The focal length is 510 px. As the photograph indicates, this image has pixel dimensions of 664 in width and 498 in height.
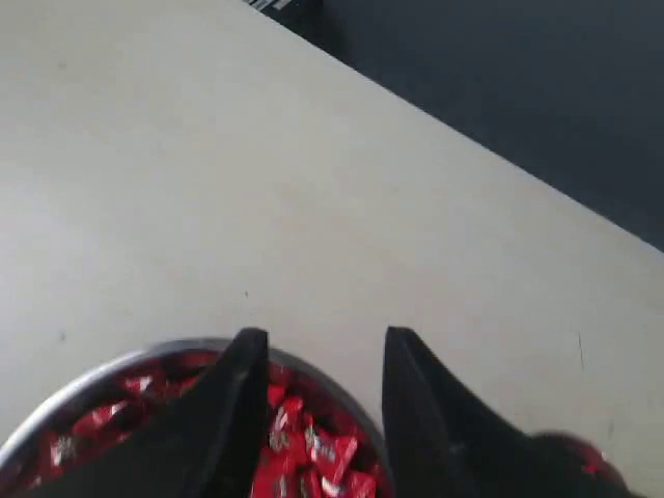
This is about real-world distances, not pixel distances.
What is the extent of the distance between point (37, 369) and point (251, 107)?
0.899ft

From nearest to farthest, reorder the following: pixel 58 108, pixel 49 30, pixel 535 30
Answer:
pixel 58 108
pixel 49 30
pixel 535 30

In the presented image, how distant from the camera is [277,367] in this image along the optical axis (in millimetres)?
318

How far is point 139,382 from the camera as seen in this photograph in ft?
0.994

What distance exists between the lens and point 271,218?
1.357ft

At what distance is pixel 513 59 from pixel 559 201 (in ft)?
0.977

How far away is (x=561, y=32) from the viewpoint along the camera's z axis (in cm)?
60.8

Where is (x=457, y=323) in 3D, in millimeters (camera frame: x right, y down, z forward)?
(95, 72, 383)

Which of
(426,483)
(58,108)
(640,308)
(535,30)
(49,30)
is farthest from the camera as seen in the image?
(535,30)

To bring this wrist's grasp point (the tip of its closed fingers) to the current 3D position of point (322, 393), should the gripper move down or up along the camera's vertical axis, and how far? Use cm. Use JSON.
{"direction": "down", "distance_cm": 7.0}

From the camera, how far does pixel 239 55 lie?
1.675ft

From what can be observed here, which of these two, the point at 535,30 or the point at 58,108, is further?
the point at 535,30

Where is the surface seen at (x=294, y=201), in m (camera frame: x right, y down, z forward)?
(-0.030, -0.021, 0.425)

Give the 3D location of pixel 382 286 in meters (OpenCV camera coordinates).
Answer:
(0.040, 0.046, 0.392)

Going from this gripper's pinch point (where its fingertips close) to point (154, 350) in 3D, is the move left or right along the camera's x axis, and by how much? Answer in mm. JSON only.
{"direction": "left", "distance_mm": 106}

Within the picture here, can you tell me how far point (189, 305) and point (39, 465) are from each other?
0.417 feet

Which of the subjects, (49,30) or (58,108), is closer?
(58,108)

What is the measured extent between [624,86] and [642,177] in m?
0.126

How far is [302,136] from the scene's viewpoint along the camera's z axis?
464mm

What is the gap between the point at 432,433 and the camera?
77 millimetres

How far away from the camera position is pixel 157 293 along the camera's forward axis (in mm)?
368

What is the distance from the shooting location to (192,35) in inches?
20.38

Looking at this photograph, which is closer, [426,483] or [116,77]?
[426,483]

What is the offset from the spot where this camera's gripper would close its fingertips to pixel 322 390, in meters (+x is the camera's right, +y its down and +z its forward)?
(-0.004, 0.068, 0.192)

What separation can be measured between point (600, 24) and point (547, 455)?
62.0 cm

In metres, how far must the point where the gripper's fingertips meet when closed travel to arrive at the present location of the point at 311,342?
0.248

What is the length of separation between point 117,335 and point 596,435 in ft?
1.086
